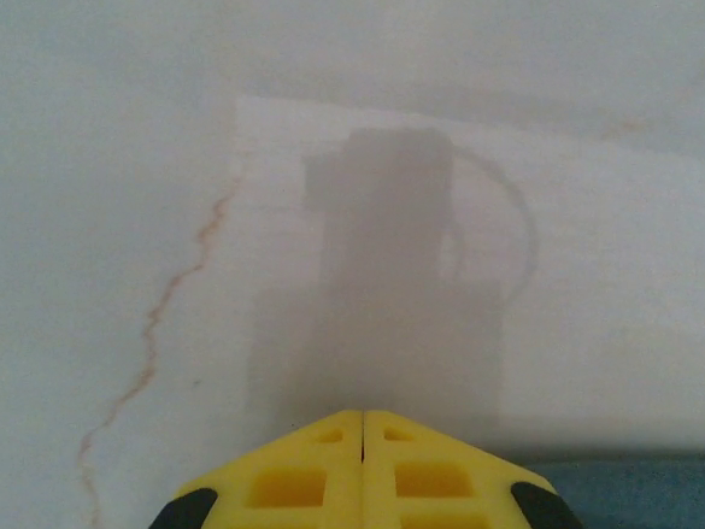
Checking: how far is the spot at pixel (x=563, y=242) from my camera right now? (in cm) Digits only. 9.1
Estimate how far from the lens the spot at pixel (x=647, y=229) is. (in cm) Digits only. 9.0
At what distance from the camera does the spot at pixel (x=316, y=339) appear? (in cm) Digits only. 9.6
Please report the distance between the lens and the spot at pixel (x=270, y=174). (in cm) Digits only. 9.1
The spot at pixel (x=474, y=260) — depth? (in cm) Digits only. 9.2
